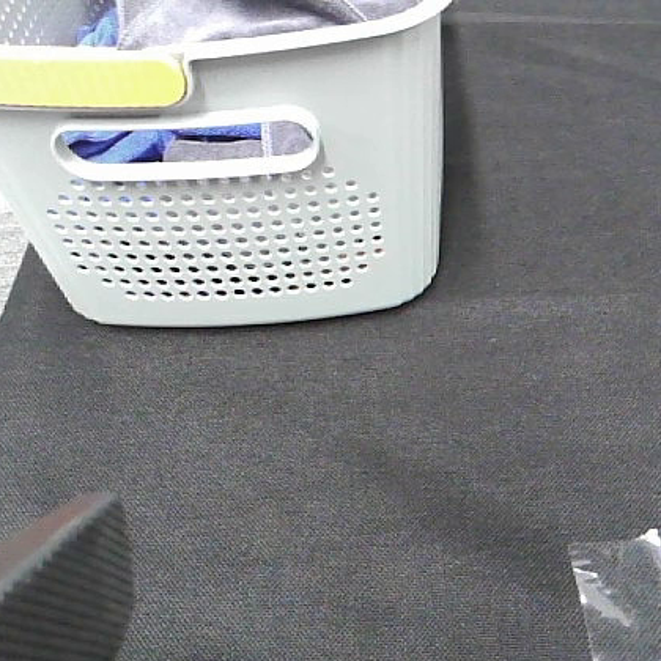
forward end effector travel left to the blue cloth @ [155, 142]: 40.6 centimetres
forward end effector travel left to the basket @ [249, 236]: 30.0 centimetres
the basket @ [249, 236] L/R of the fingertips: left
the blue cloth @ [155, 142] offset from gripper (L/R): 16.9 centimetres left
